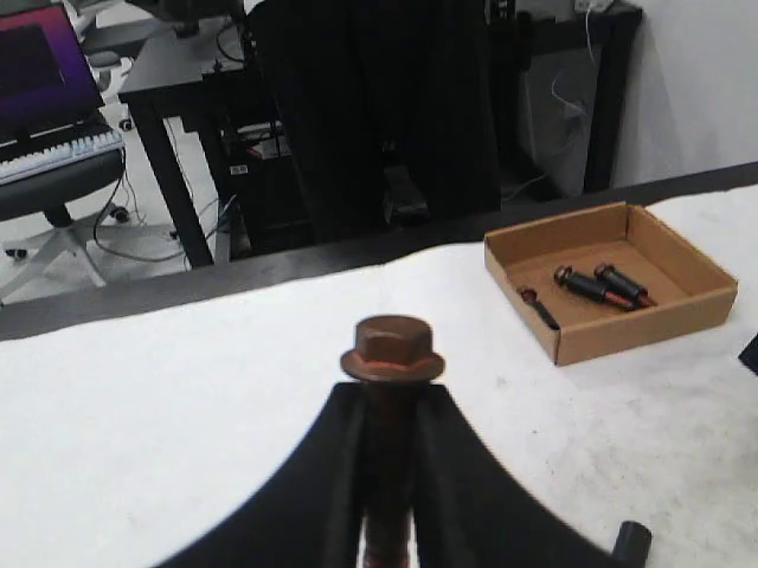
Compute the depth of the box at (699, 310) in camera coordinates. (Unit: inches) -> 18.1 in
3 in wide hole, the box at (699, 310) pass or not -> No
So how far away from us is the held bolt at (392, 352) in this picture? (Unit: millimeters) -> 108 mm
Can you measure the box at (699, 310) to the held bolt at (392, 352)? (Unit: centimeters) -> 43.1 cm
